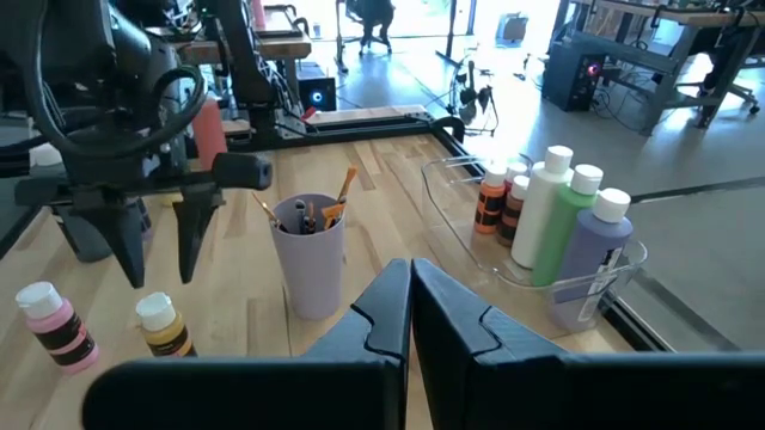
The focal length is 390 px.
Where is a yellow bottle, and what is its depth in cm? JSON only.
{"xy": [163, 327], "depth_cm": 33.5}
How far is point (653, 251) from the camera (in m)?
1.802
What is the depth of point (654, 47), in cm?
303.2
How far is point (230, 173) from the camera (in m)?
0.311
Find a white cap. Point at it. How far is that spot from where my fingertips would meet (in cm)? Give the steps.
Where the fingertips would meet: at (417, 278), depth ≈ 10.9 cm
White cap: at (38, 299), depth ≈ 33.7 cm
Ahead = object depth - fingertip depth = 33.7 - 10.9 = 22.8 cm
Right of the fingertips ≈ -31.2 cm
Down from the fingertips ≈ 5.9 cm
Total distance = √(ahead² + right² + down²) = √(22.8² + (-31.2)² + 5.9²) = 39.1 cm
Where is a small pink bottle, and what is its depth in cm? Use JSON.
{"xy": [54, 323], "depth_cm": 35.1}
